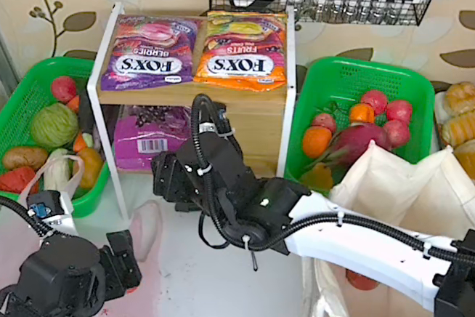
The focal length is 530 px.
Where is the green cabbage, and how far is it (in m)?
(55, 126), 1.058 m
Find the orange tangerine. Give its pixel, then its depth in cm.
(317, 138), 107.5 cm
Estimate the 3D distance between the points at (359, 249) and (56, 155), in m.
0.718
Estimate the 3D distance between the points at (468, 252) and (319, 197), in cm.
16.8
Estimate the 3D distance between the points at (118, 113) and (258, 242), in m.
0.396
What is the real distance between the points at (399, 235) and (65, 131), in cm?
75.2
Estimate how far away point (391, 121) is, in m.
1.107
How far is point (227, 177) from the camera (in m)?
0.628
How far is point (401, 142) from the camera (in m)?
1.107
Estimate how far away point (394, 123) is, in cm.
109.8
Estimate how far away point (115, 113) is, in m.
0.887
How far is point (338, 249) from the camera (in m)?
0.572
